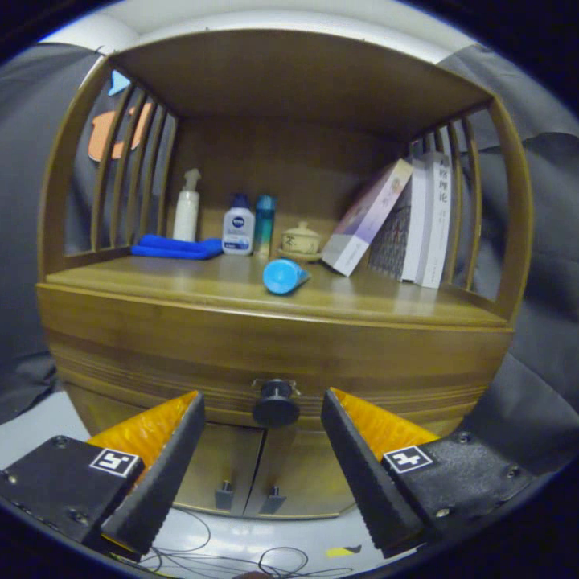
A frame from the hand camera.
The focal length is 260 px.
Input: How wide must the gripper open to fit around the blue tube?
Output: Roughly 36 mm.
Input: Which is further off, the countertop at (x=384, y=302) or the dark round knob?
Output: The countertop is farther.
